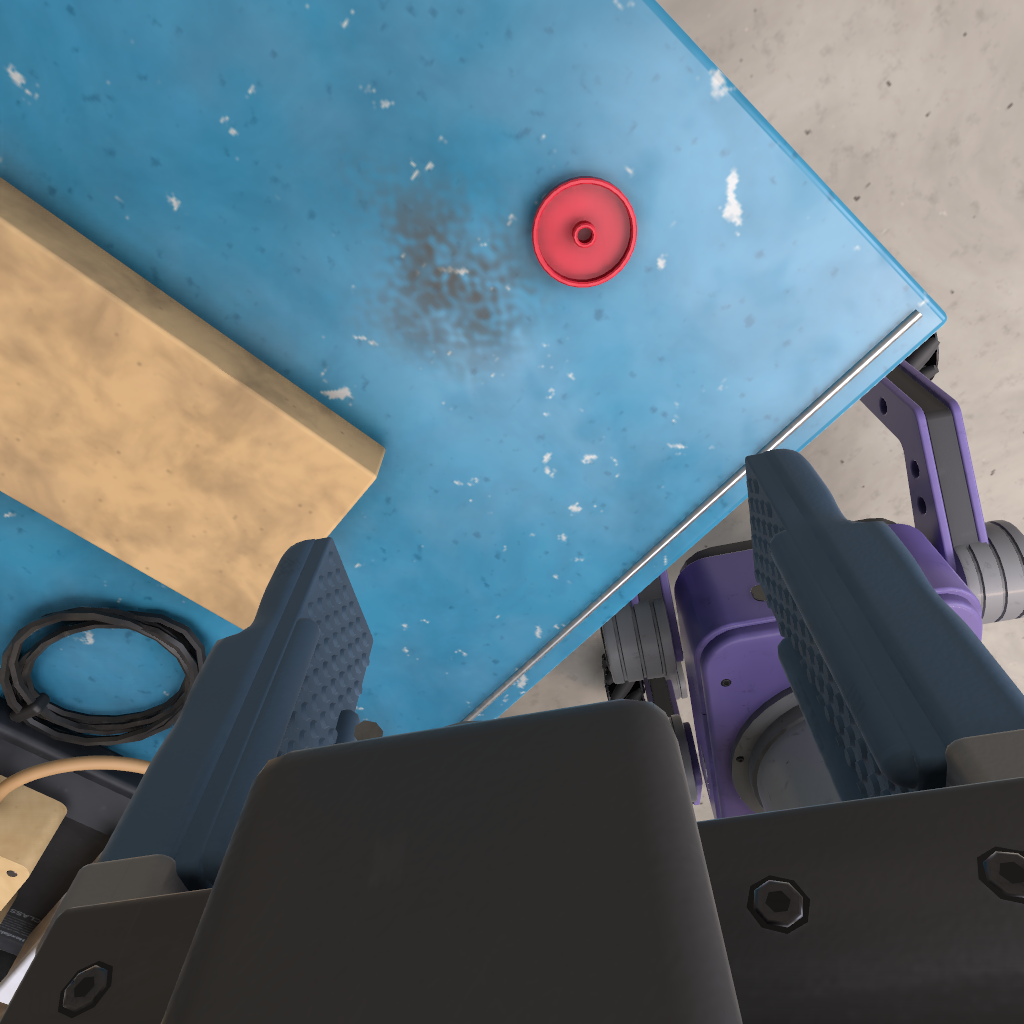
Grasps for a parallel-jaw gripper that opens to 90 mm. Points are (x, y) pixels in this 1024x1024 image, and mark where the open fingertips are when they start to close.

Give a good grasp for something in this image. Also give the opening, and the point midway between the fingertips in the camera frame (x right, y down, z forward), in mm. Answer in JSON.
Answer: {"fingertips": [[510, 265], [660, 197]], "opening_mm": 65, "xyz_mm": [29, -113, 312]}

